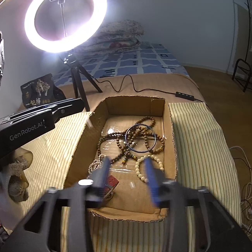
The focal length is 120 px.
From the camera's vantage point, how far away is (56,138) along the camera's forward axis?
31.8 centimetres

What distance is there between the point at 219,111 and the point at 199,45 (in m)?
1.038

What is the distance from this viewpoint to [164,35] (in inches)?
43.55

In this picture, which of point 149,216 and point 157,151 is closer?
point 149,216

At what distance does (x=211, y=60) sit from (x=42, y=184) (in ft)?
6.701

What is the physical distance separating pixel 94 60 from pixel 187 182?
100.2 cm

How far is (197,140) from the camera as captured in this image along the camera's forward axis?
24.7 centimetres

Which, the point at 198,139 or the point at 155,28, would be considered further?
the point at 155,28

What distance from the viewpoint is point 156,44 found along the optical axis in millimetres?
1159

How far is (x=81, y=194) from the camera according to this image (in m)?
0.064

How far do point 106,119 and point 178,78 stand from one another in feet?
1.232

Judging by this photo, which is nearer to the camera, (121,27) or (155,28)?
(121,27)

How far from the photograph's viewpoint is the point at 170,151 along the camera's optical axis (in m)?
0.199

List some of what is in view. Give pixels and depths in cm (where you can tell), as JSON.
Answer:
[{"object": "dark bangle", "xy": [140, 138]}, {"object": "brown bead necklace", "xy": [118, 135]}, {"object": "cream bead bracelet", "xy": [137, 163]}, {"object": "shallow cardboard box", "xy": [134, 104], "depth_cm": 30.3}, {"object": "floor", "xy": [215, 93], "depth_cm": 89.0}]

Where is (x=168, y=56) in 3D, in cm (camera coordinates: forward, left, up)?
(75.1, -31.6, 52.2)

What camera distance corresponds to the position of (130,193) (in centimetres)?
19.3

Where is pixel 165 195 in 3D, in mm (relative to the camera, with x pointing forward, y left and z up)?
(64, -25, -45)

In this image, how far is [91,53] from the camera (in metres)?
0.944
